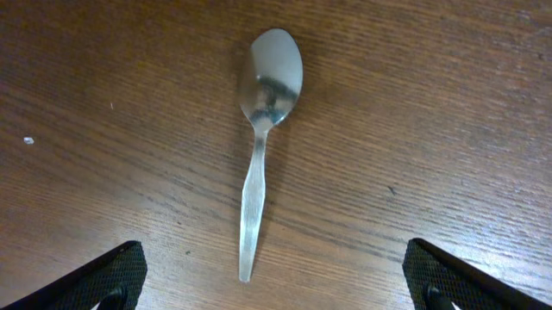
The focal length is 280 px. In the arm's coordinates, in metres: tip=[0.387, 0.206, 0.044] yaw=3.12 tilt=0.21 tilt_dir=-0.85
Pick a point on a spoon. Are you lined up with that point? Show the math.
Spoon: pixel (271, 82)
Spot straight below the gripper: (289, 191)
Offset right in the image ~ -0.008 m
Offset up in the image ~ 0.055 m
Image right, in the arm's axes = (cos(yaw), sin(yaw)) = (cos(3.12), sin(3.12)) = (-1.000, 0.022)
Image up, in the arm's axes = (-sin(yaw), cos(yaw)) = (-0.022, -1.000)
Move = offset right * image right + offset up * image up = -0.008 * (-1.000, 0.022) + 0.055 * (-0.022, -1.000) = (0.007, -0.055) m
Target = tip + move = (0.387, 0.206) + (0.007, -0.055) = (0.394, 0.151) m
Length of the move = sqrt(0.007**2 + (-0.055)**2) = 0.055 m
Lined up (within 0.02 m)? 0.055 >= 0.02, so no
